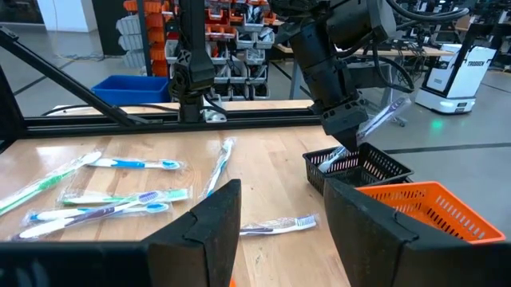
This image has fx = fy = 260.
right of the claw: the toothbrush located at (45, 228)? No.
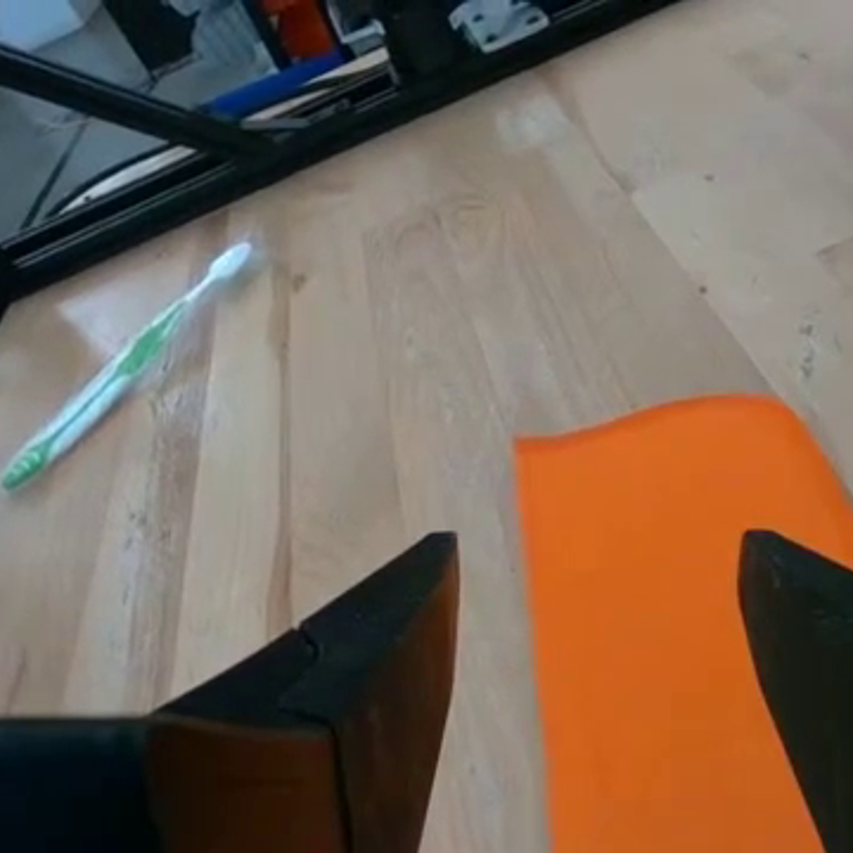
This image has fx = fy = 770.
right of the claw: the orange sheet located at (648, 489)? Yes.
